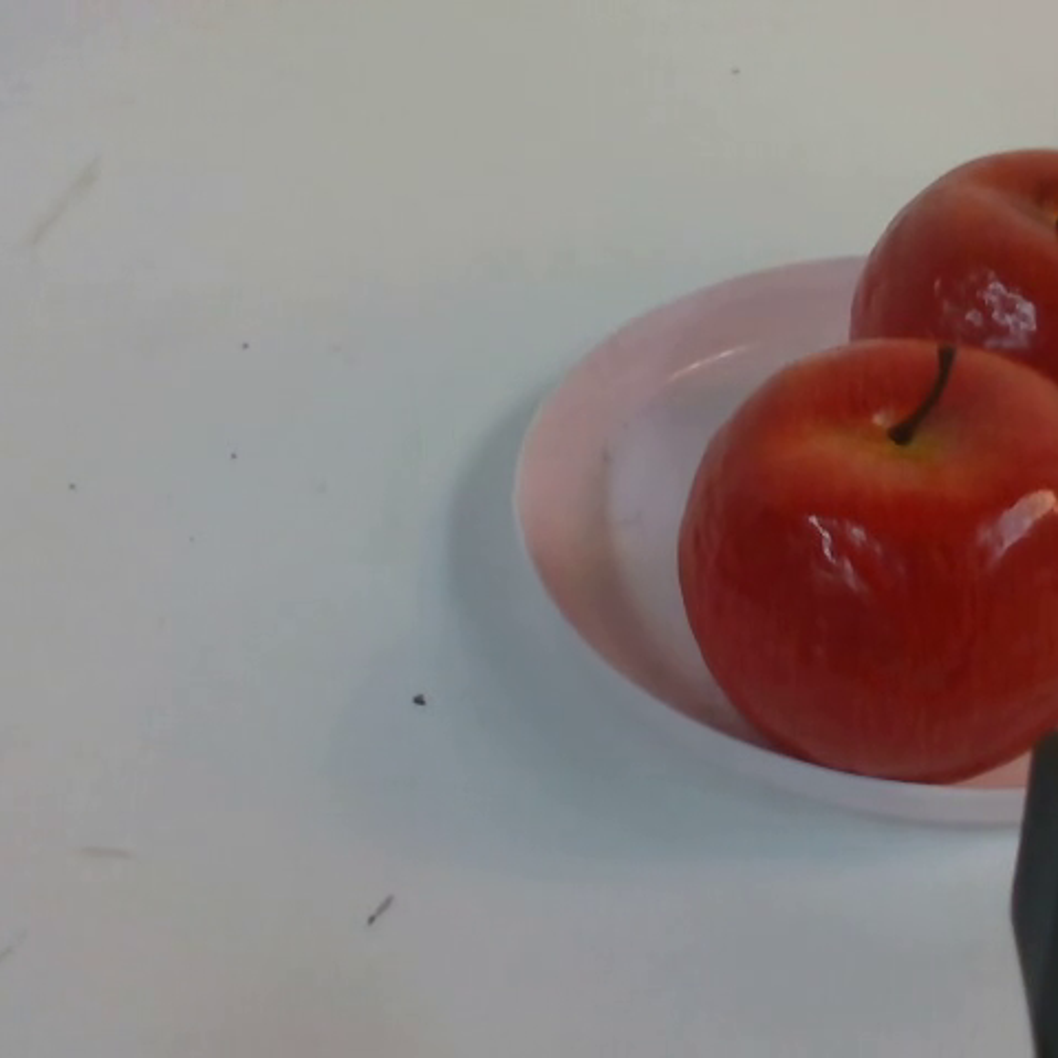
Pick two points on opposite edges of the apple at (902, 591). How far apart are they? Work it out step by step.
Physical span ≈ 7.7 cm
Edges: (873, 774), (942, 347)
Apparent span = sqrt((942 - 873)^2 + (774 - 347)^2) = 433 px
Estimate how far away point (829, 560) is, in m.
0.217
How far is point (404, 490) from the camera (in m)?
0.337
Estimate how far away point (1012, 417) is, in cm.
22.7
